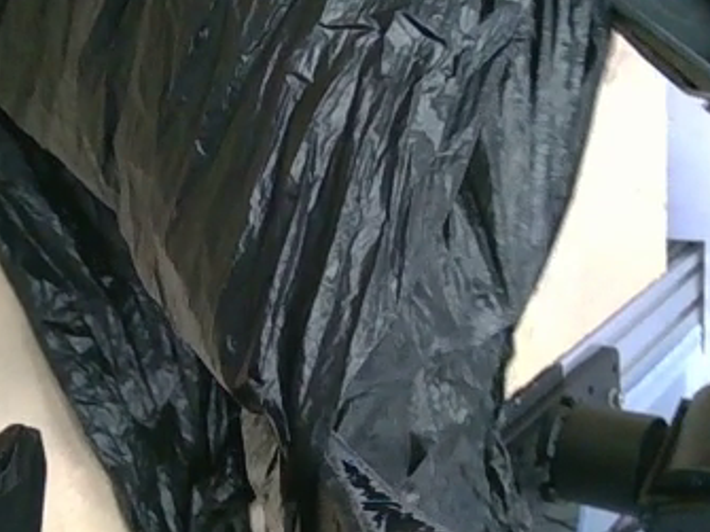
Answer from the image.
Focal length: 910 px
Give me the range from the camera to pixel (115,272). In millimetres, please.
293
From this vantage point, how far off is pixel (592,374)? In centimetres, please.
64.1
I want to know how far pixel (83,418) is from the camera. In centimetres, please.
29.7
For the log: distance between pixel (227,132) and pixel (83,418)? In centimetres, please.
16.3
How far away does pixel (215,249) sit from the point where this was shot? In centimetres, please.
16.6
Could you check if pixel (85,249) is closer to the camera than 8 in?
No
